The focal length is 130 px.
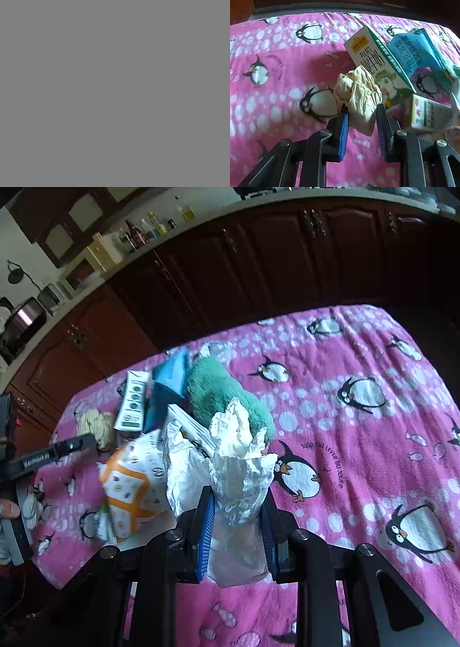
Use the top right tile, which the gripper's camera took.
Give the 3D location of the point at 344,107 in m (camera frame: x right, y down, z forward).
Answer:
(0.000, 0.012, 0.113)

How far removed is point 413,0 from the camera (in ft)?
3.27

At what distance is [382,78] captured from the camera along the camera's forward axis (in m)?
0.16

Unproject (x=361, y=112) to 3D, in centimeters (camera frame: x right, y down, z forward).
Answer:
(1.3, 1.6, 10.7)

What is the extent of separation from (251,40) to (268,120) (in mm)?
160

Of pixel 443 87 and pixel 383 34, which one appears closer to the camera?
pixel 443 87

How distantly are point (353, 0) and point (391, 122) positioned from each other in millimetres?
1243

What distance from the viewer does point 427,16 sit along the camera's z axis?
1193 mm

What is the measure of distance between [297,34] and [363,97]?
0.611 feet

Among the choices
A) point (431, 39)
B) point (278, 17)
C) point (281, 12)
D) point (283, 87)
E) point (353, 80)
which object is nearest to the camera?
point (353, 80)

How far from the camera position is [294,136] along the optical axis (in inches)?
6.23

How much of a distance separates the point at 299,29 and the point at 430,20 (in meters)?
1.73

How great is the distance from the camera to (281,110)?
0.17 m

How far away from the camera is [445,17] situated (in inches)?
40.26

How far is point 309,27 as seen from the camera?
0.23 m

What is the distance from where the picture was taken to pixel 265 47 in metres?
0.20

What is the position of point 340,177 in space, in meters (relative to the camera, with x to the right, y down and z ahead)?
(-0.009, 0.106, 0.145)

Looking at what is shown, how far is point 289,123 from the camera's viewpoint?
6.43 inches

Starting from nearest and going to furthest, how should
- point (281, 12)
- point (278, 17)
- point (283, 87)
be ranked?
1. point (283, 87)
2. point (278, 17)
3. point (281, 12)

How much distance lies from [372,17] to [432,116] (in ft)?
0.82

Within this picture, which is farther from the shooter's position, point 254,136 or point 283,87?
point 283,87

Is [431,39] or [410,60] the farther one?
[431,39]

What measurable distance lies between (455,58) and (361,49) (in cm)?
29.9
